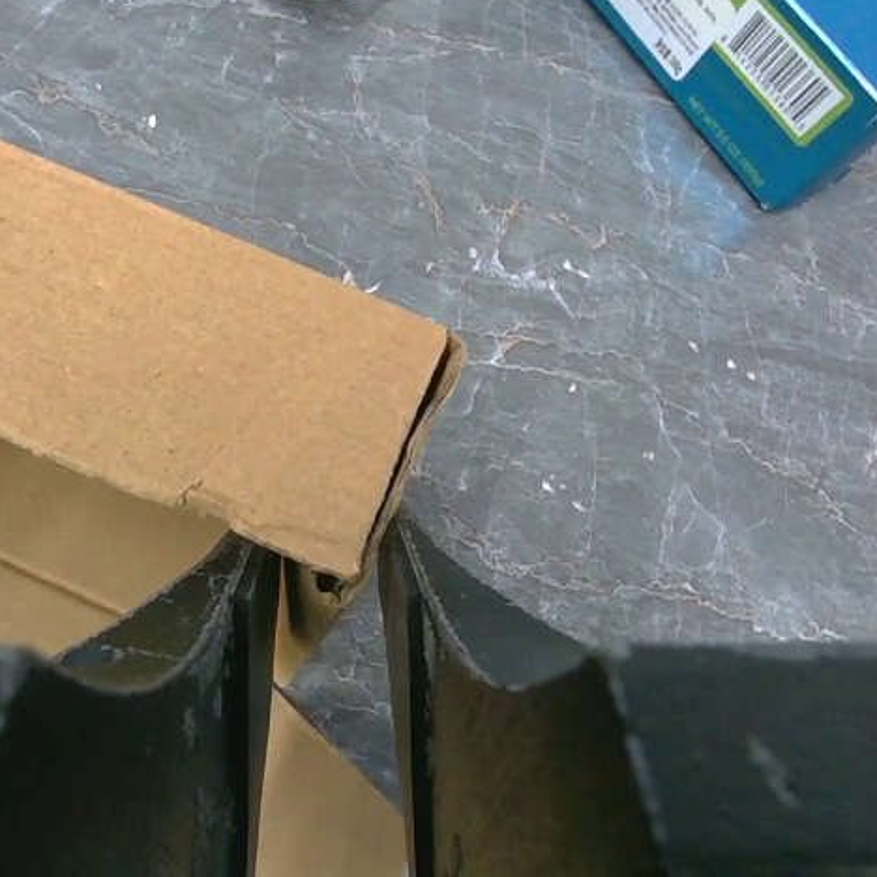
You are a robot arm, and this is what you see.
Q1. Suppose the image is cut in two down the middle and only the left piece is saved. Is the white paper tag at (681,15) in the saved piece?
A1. No.

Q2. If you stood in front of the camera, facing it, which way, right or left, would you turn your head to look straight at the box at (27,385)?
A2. Right.

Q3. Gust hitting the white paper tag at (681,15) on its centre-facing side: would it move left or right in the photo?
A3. Right.

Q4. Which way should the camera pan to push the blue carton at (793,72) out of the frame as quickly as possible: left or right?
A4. Left.

